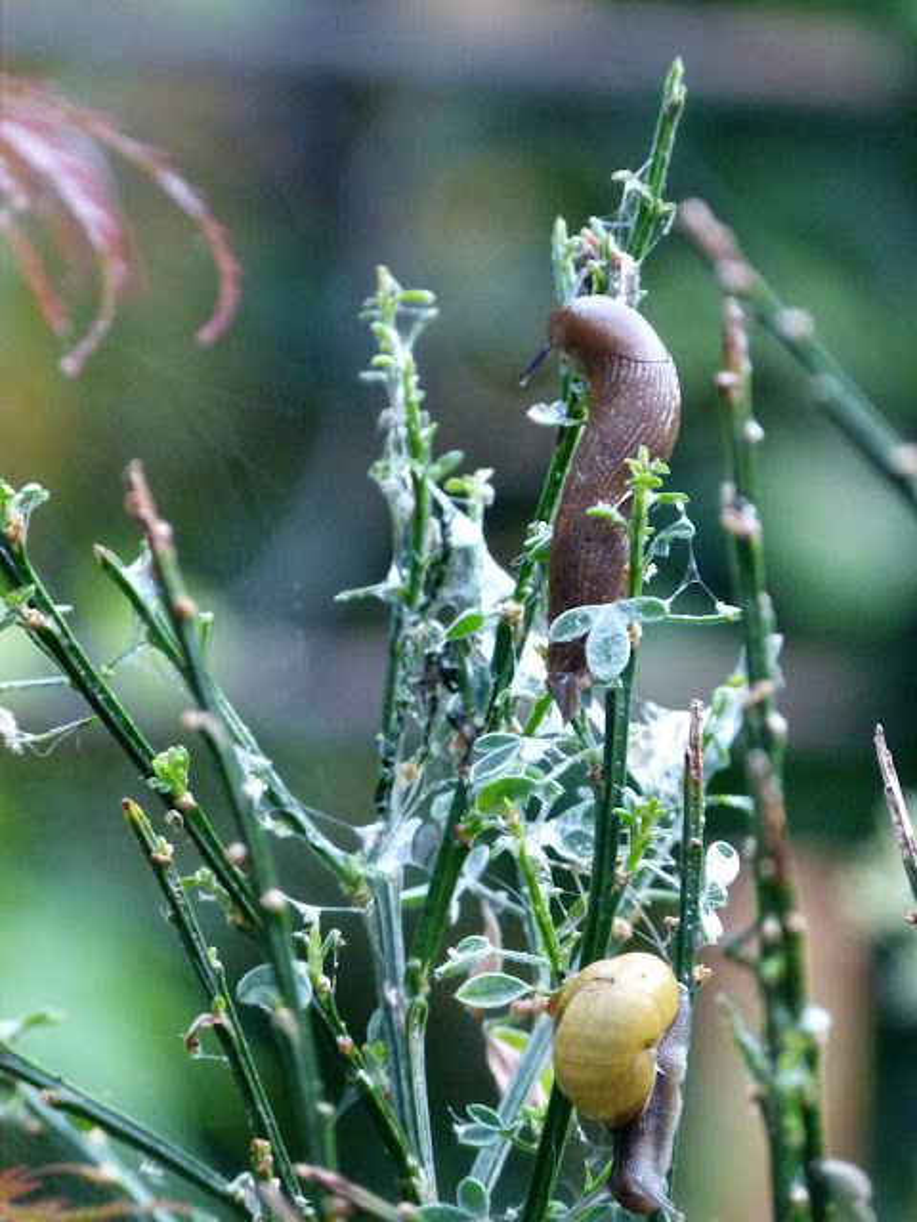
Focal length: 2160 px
Input: Tell me how long the small green leaf at x=491, y=991 is, end to end. No need to be exact.
Output: 1 centimeter
Input: Find the depth of the small green leaf at x=491, y=991. No need to be exact.
Output: 29 centimeters
Input: how long the vertical stalk at x=253, y=835 is? No need to be exact.
Output: 8 centimeters
Input: The vertical stalk at x=253, y=835 is how far from the small green leaf at x=491, y=991? No need to be exact.
Output: 7 centimeters
